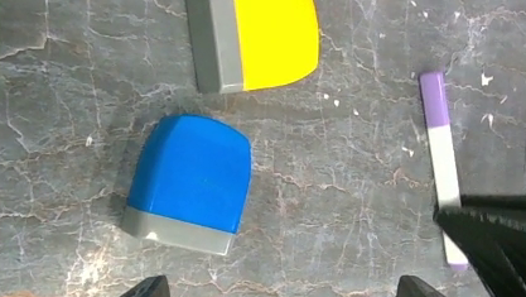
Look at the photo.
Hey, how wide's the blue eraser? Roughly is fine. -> 45 millimeters
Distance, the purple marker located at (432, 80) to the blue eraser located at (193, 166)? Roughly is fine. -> 160 millimeters
